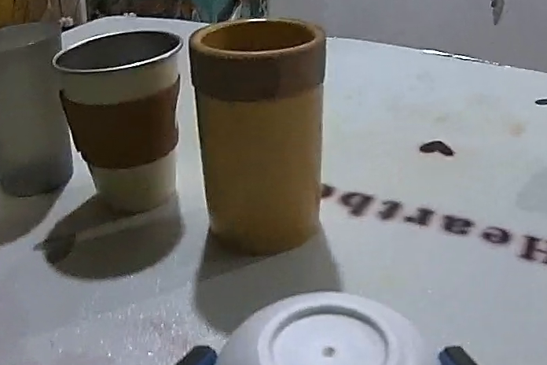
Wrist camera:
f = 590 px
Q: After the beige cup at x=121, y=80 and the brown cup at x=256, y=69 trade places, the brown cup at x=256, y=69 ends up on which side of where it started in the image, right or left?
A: left
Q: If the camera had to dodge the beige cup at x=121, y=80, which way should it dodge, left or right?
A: right
